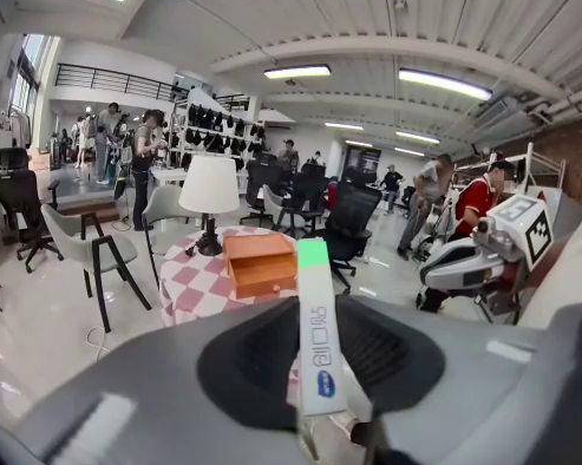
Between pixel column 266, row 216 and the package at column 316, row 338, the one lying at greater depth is pixel column 266, row 216.
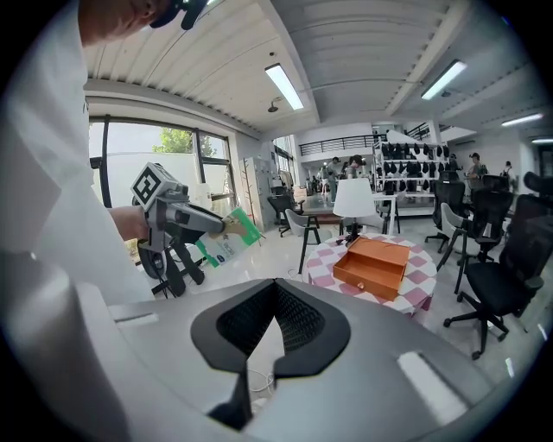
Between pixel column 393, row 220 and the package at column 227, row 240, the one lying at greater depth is pixel column 393, row 220.
